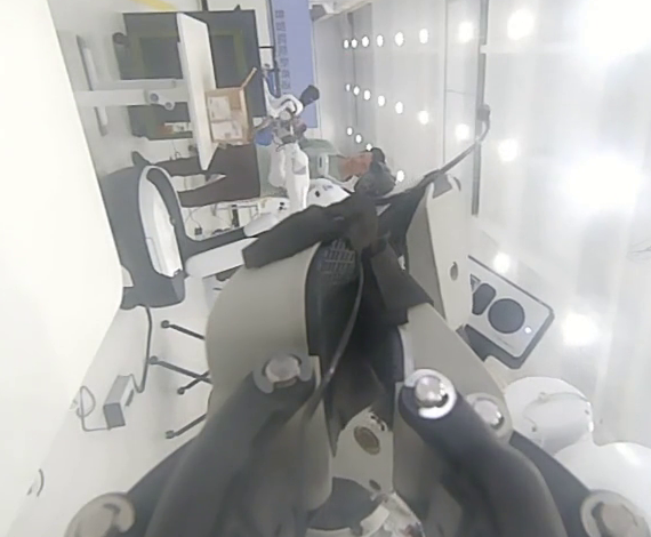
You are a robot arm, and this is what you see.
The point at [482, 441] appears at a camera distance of 0.1 m.
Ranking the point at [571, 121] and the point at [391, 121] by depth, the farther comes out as the point at [391, 121].
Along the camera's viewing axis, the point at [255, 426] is 0.1 m out.
